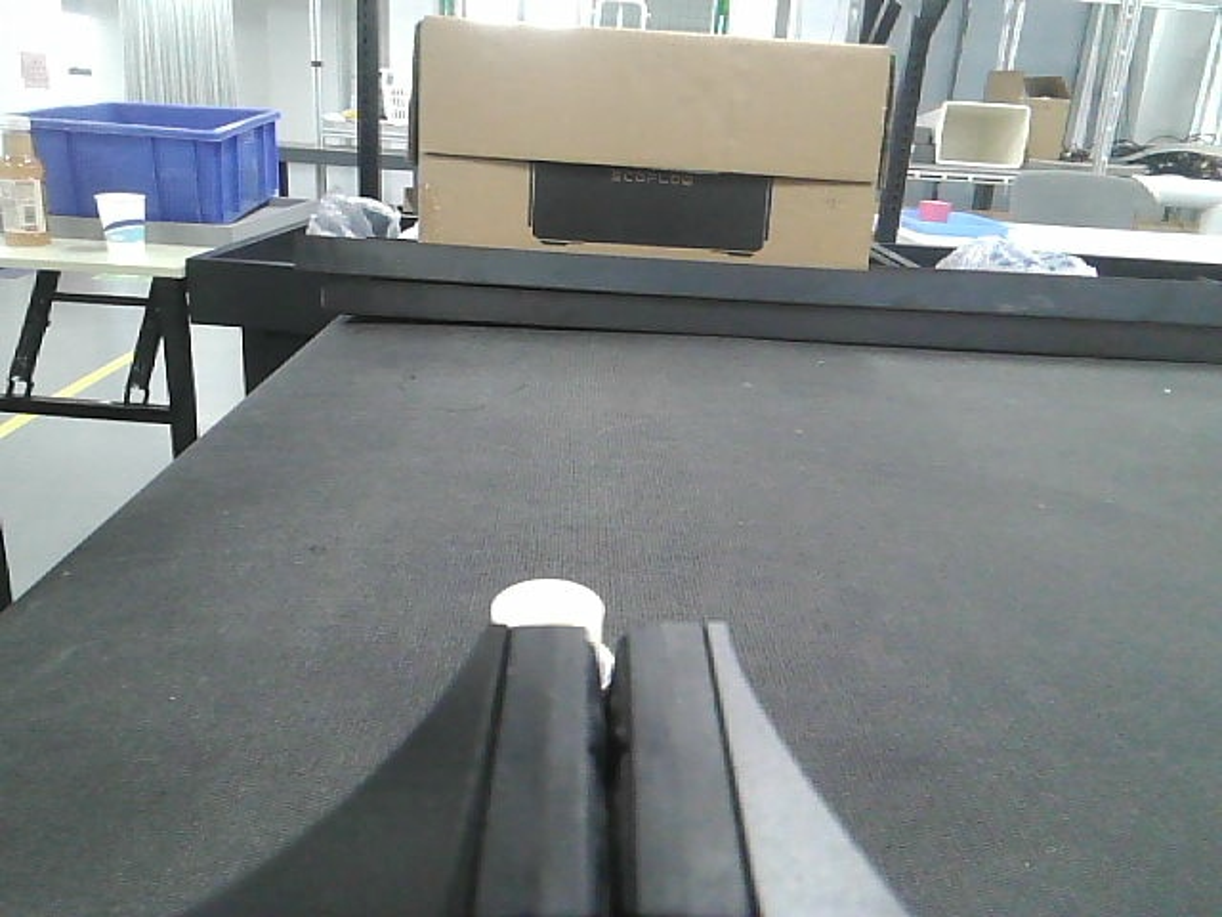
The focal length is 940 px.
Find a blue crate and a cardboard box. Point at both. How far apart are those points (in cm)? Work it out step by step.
Blue crate: at (165, 157), depth ~ 141.2 cm
Cardboard box: at (652, 142), depth ~ 92.0 cm
Offset in the image plane ~ 70.1 cm
Depth offset = 141.2 - 92.0 = 49.2 cm
Total distance = sqrt(offset in the image plane**2 + depth offset**2) = sqrt(70.1**2 + 49.2**2) = 85.6 cm
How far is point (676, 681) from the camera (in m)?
0.093
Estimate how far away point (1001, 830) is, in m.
0.319
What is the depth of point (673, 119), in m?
0.916
